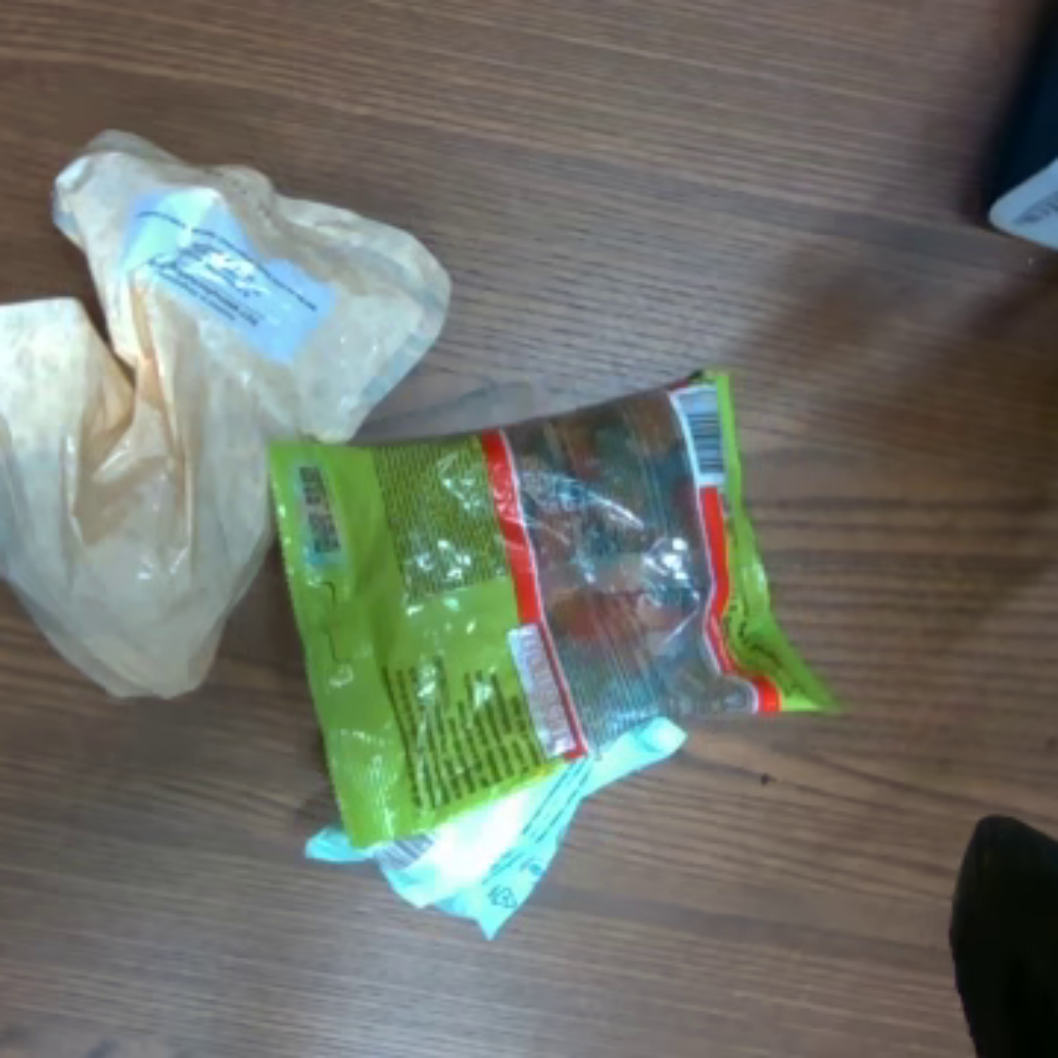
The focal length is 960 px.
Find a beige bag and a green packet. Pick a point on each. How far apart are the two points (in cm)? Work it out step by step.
Beige bag: at (274, 298), depth ≈ 31.5 cm
Green packet: at (524, 562), depth ≈ 34.2 cm
Gap in the image plane ≈ 12.2 cm
Depth gap = 34.2 − 31.5 = 2.7 cm
Total distance = √(gap in the image plane² + depth gap²) = √(12.2² + 2.7²) = 12.5 cm
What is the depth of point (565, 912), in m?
0.387
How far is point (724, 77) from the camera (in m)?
0.369
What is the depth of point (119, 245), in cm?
30.2
